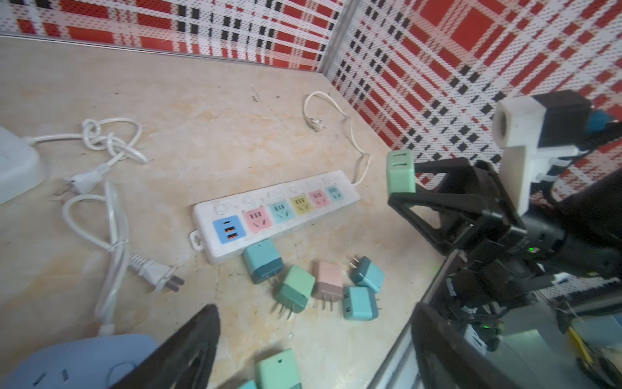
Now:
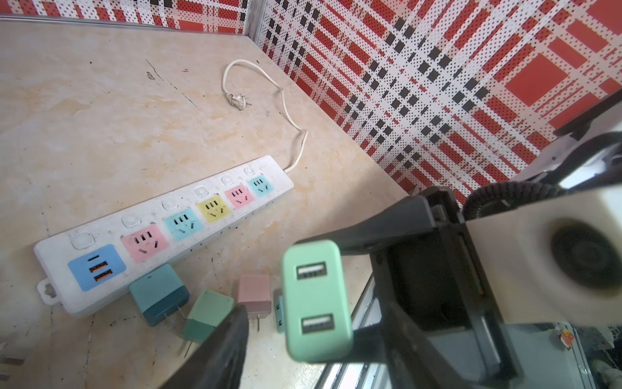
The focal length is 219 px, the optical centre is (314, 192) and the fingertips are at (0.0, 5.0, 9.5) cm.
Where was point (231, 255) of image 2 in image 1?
[309, 246]
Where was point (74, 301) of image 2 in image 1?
[216, 249]
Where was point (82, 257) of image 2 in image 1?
[220, 220]
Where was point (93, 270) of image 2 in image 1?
[226, 230]
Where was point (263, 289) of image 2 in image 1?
[337, 276]
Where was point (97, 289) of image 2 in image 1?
[229, 245]
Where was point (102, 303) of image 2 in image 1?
[230, 255]
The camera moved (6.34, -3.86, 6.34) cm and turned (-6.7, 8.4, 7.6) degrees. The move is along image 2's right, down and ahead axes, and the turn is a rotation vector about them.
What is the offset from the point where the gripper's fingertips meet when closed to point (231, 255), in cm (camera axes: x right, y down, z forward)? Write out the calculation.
In image 1: (309, 246)
Lens distortion: small
With the camera's turn undone = (309, 246) rotated by (6.7, -8.4, -7.6) degrees = (283, 222)
Parallax in x = 283 - 231 = 52 px
Pixels from centre = 283 - 314 = -31 px
Depth = (focal length × move right - pixels from centre × move ahead) / parallax = (219 × 6.34 - (-31) × 6.34) / 52 = (1388.46 - (-196.54)) / 52 = 1585 / 52 = 30.5 cm
Right of the camera ≈ -11.5 cm
Down from the camera ≈ 8.4 cm
From the fingertips = (right, down, depth) - fingertips = (-11.5, 8.4, 30.5) - (0.0, 5.0, 9.5) = (-11.5, 3.4, 21.0) cm
Between the fingers? no
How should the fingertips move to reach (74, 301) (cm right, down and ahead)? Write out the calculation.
In image 1: (216, 249)
Lens distortion: small
With the camera's turn undone = (216, 249) rotated by (6.7, -8.4, -7.6) degrees = (185, 241)
Parallax in x = 185 - 74 = 111 px
Pixels from centre = 185 - 314 = -129 px
Depth = (focal length × move right - pixels from centre × move ahead) / parallax = (219 × 6.34 - (-129) × 6.34) / 111 = (1388.46 - (-817.86)) / 111 = 2206.32 / 111 = 19.9 cm
Right of the camera ≈ -21.9 cm
Down from the camera ≈ 9.4 cm
From the fingertips = (right, down, depth) - fingertips = (-21.9, 9.4, 19.9) - (0.0, 5.0, 9.5) = (-21.9, 4.4, 10.4) cm
Between the fingers? no
